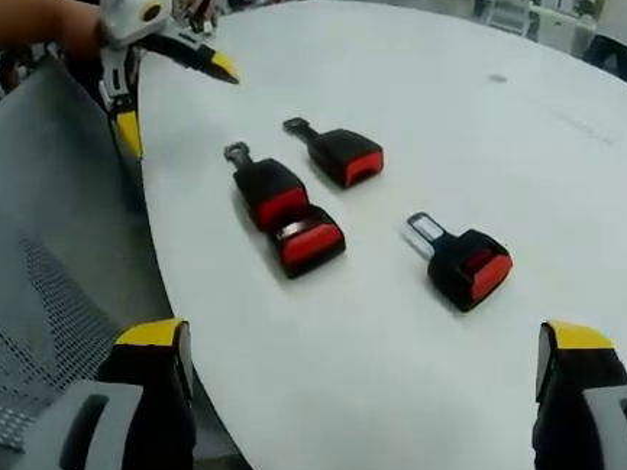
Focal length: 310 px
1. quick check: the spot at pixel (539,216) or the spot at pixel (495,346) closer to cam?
The spot at pixel (539,216) and the spot at pixel (495,346) differ in depth, and the closer of them is the spot at pixel (495,346).
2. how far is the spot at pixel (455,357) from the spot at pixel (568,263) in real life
distance from the spot at pixel (568,263) to the spot at pixel (455,357) is roughly 146 millimetres
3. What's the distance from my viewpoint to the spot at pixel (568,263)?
The spot at pixel (568,263) is at a depth of 204 millimetres.
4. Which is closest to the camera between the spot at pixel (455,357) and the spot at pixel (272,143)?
Checking the spot at pixel (455,357) against the spot at pixel (272,143), the one with less depth is the spot at pixel (455,357).
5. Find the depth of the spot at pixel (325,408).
Measured from the camera, the spot at pixel (325,408) is 165 millimetres away.
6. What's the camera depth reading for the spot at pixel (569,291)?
From where the picture was taken, the spot at pixel (569,291) is about 187 millimetres away.
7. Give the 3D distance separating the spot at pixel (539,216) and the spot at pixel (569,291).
From the spot at pixel (539,216) to the spot at pixel (569,291) it is 92 millimetres.
